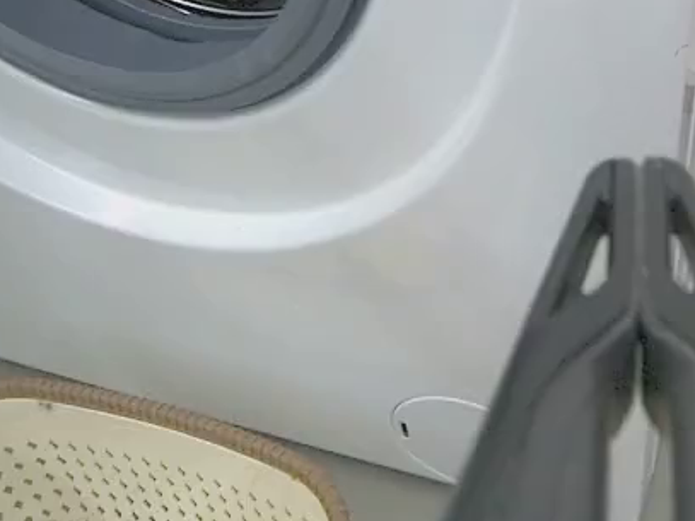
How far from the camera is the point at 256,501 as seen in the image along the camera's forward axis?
571 mm

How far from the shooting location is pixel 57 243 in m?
0.616

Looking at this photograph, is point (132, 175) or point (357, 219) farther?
point (132, 175)

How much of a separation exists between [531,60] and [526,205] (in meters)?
0.083

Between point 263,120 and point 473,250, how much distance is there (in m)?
0.132

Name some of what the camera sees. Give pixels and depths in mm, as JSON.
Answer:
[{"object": "cream basket", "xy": [48, 509], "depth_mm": 673}, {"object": "washing machine", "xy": [217, 212], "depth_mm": 541}]

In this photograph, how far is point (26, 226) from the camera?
0.617 m

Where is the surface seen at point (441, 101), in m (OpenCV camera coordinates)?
(0.042, -0.074, 0.397)

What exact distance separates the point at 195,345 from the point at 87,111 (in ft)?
0.587

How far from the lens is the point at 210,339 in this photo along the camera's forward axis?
0.620 metres

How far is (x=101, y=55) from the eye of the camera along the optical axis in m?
0.514

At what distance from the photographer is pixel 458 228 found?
42.5 centimetres

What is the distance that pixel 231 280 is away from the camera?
0.555 m

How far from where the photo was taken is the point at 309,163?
476mm

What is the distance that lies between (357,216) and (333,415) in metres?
0.209

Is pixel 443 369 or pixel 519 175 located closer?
pixel 519 175

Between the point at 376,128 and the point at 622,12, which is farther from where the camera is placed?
the point at 376,128

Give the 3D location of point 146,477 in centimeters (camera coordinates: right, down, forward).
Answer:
(-11.9, 13.4, 61.8)
